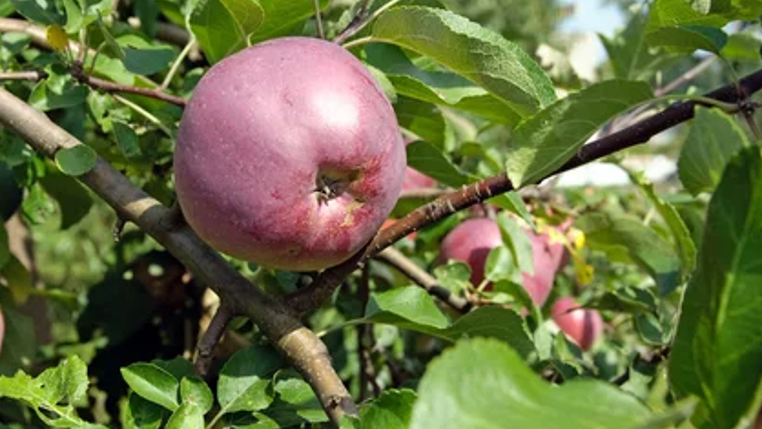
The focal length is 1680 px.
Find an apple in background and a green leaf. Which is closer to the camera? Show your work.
Apple in background: pixel (288, 156), depth ~ 55.4 cm
Green leaf: pixel (507, 428), depth ~ 41.2 cm
Depths: 41.2 < 55.4
Closer: green leaf
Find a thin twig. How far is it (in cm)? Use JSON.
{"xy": [212, 340], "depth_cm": 58.3}
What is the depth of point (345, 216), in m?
0.564
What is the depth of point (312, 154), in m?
0.555
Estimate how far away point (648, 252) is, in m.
0.792
